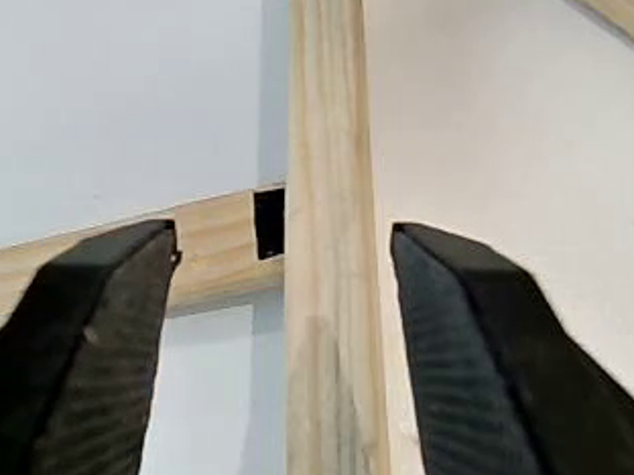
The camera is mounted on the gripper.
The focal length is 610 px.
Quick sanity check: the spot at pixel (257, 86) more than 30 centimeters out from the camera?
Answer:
No
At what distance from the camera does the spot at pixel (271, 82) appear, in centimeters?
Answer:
19.9 centimeters or so.
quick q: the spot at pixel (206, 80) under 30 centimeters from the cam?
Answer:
Yes
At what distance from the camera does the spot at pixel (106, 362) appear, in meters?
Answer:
Roughly 0.070 meters.
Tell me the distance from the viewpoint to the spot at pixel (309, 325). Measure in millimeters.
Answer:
About 134 millimeters.
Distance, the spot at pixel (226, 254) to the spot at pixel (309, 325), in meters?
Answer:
Approximately 0.034 meters.
